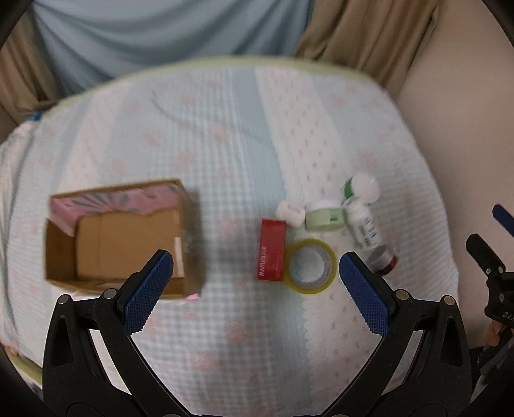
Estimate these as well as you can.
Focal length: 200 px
The segment joining the red-capped jar at (x=384, y=259) and the white medicine bottle at (x=363, y=224) has a length of 8.0 cm.
Measured from the camera, the yellow tape roll at (x=311, y=266) is 33.6 cm away.
From the green jar at (x=324, y=215) to the yellow tape roll at (x=311, y=266) it is 9.6 cm.
The small white bottle at (x=291, y=214) and the open cardboard box at (x=122, y=237) sit about 32.9 cm from each other.
The breadth of the red box at (x=271, y=250) is about 4.2 cm.
Along the camera's viewing axis, the red-capped jar at (x=384, y=259) is 29.7 cm out.
The distance separating the red box at (x=271, y=250) and the white-lidded jar at (x=361, y=187) is roughly 21.9 cm.
